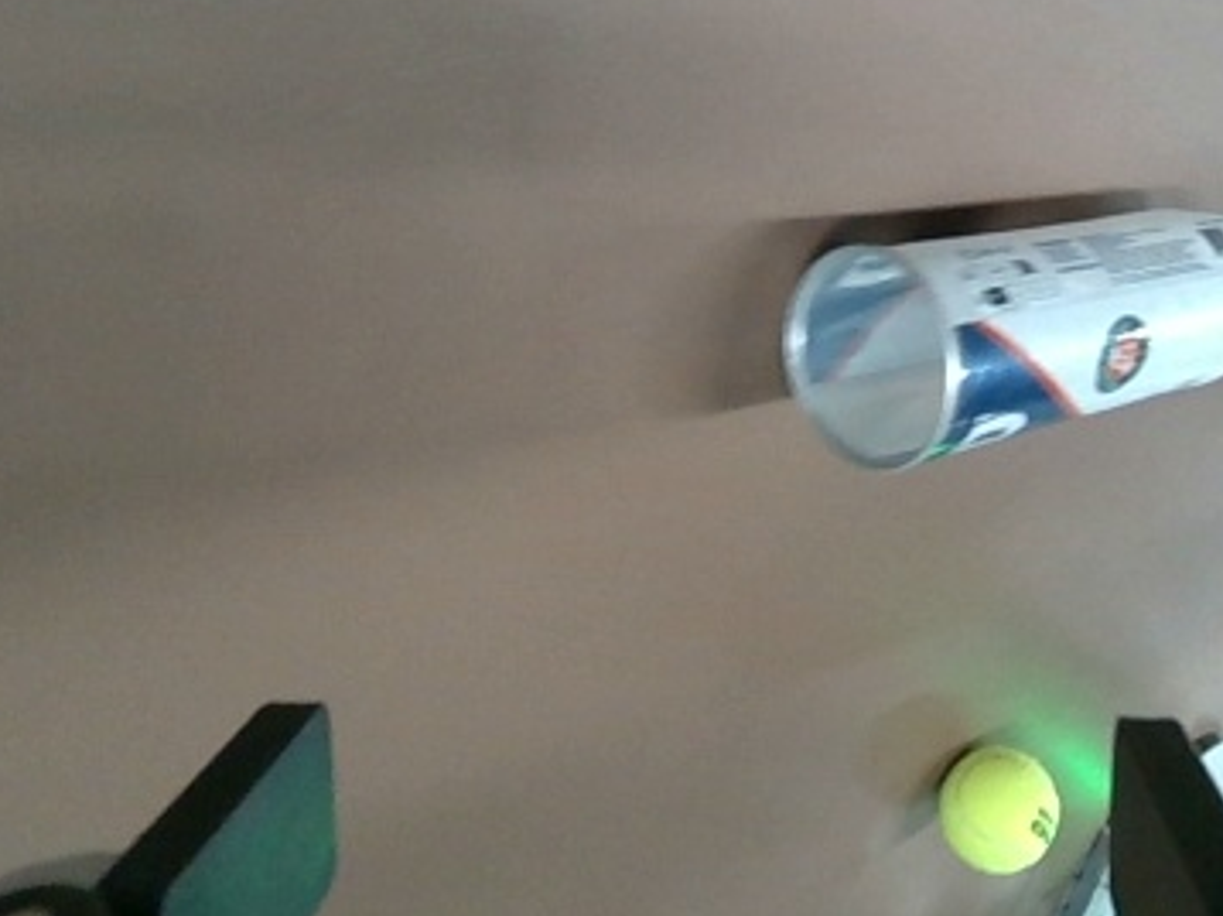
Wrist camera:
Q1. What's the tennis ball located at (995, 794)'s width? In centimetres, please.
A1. around 6.3 cm

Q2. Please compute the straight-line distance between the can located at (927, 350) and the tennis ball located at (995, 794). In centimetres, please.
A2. around 40.2 cm

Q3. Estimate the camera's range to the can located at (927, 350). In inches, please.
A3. around 16.4 in

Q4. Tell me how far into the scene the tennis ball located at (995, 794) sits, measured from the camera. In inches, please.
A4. around 28.3 in

